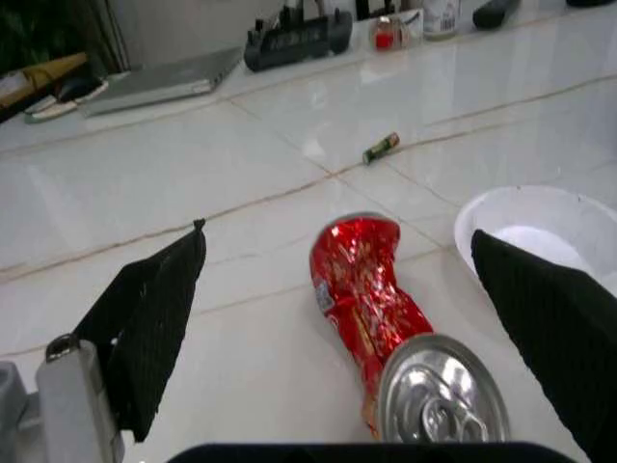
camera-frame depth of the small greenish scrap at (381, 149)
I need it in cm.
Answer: 31.5 centimetres or so.
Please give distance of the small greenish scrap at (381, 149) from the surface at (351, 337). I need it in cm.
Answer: About 18.2 centimetres.
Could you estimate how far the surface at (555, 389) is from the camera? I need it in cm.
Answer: Around 8.6 centimetres.
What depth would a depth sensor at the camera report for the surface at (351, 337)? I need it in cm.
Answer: Looks like 17.6 centimetres.
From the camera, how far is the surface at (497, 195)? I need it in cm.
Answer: Close to 23.6 centimetres.
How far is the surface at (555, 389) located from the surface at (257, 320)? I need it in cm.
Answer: I get 16.8 centimetres.
